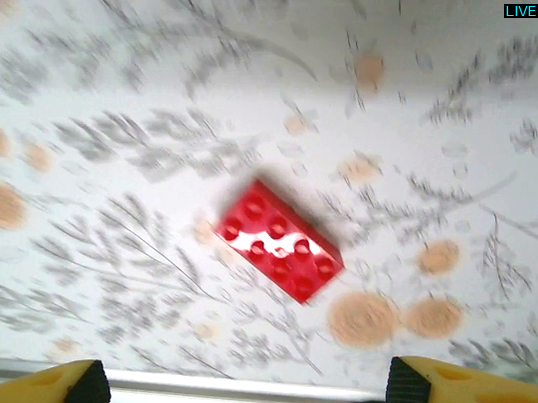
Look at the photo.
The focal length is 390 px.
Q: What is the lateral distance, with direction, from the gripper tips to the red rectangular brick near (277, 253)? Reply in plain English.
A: About 1.7 cm right, I think.
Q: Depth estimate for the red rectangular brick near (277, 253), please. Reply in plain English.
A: Estimated at 19.6 cm.
